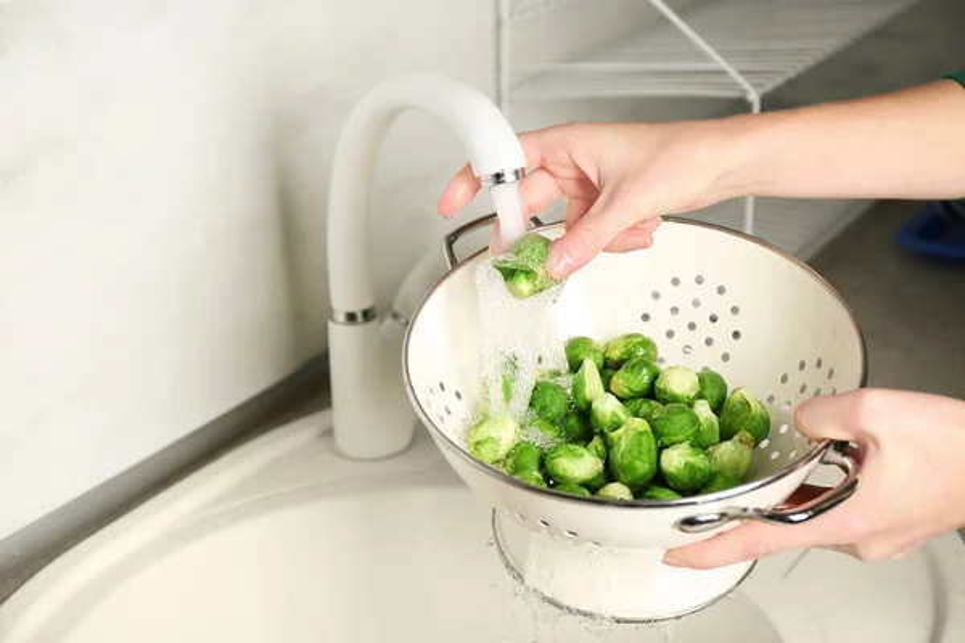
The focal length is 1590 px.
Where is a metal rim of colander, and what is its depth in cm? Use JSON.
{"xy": [611, 502], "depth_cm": 72.6}
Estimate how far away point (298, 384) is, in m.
1.092
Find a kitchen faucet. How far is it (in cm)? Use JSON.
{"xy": [349, 253], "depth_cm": 94.2}
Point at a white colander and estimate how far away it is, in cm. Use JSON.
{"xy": [693, 331], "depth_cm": 95.7}
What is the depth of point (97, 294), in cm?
91.6
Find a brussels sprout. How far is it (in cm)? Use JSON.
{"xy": [632, 454], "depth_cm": 85.0}
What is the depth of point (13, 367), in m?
0.890
